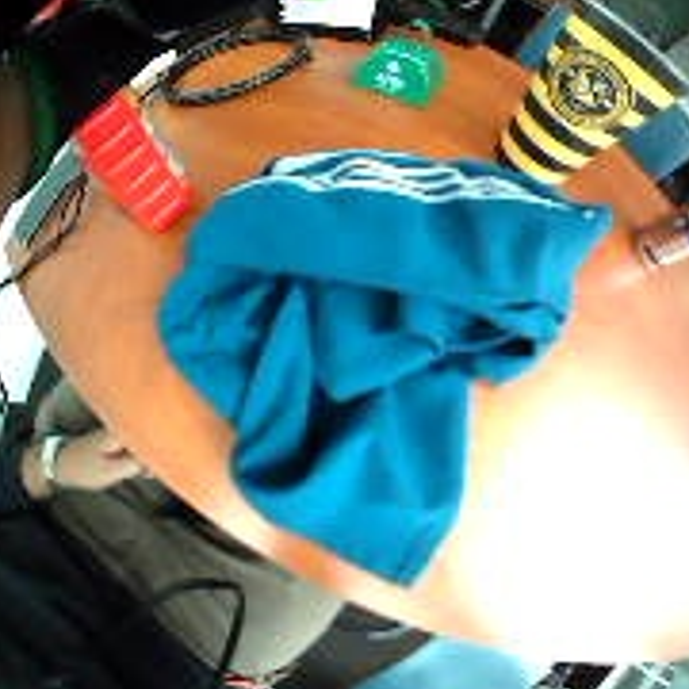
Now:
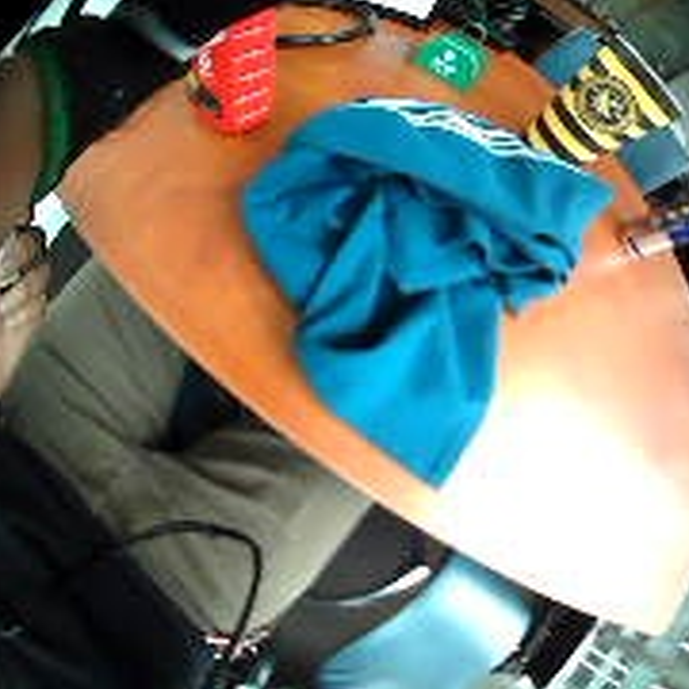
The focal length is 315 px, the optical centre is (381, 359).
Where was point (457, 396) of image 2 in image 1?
[413, 508]
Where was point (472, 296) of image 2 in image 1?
[430, 385]
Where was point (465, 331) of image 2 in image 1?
[425, 426]
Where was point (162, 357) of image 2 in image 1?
hidden
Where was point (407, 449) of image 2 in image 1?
[370, 554]
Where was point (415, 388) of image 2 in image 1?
[368, 497]
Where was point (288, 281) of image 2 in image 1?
[221, 400]
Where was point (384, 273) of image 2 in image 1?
[314, 382]
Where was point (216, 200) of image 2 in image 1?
[149, 315]
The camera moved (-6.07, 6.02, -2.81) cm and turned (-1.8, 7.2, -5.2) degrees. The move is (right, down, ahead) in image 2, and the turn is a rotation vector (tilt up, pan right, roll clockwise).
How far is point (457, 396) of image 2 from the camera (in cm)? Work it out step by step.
In image 1: (413, 508)
Lens distortion: too large to triangulate
Estimated depth ≈ 21.1 cm
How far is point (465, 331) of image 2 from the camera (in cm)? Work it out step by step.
In image 1: (425, 426)
Lens distortion: small
Without the rotation = (425, 426) rotated by (1.8, -7.2, 5.2) degrees = (379, 417)
Disparity in x = 379 - 465 = -86 px
Pixels from centre = 379 - 381 = -2 px
Depth = (focal length × move right - pixels from centre × move ahead) / disparity = (315 × (-6.07) - (-2) × (-2.81)) / (-86) = (-1912.05 - 5.62) / (-86) = -1917.67 / (-86) = 22.3 cm
